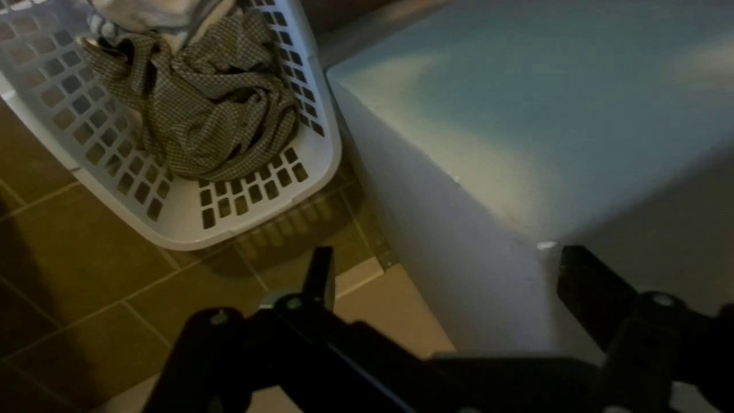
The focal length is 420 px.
I'm checking: point x=503, y=327 further than 0.7 metres from the camera?
No.
Which of the two, point x=568, y=328 or the white basket at x=180, y=211, is further from the camera?
The white basket at x=180, y=211.
Nearer to camera: point x=376, y=377, or point x=589, y=108?
Point x=376, y=377.
Report the depth value at the tiled floor at x=97, y=252.
Roughly 0.958 metres.
What's the depth to point x=221, y=174?
Roughly 0.849 metres.
